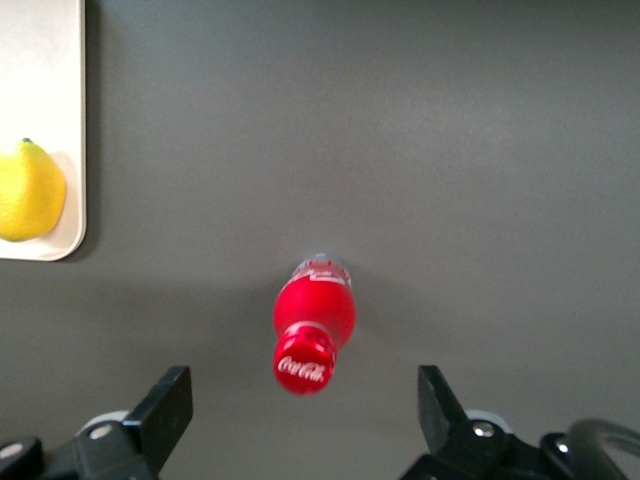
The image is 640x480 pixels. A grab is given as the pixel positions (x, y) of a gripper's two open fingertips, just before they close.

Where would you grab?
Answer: [[262, 322], [357, 339]]

